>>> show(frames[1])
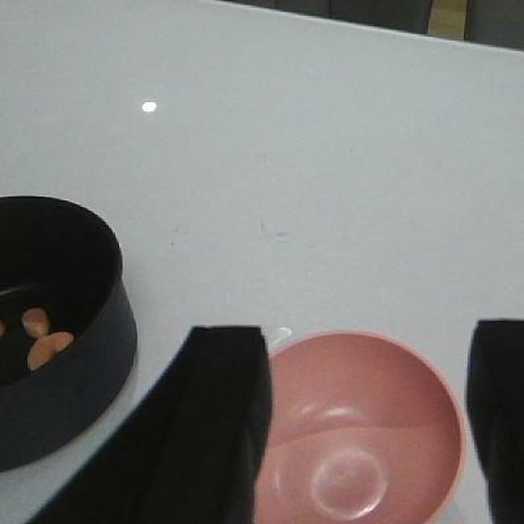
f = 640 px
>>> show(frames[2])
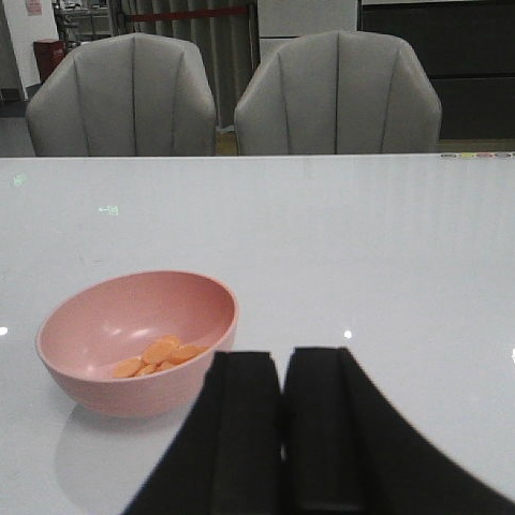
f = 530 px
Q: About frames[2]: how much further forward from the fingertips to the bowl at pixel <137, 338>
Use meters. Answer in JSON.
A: {"estimate_m": 0.266}
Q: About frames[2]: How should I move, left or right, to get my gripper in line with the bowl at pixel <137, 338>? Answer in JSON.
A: {"estimate": "left"}
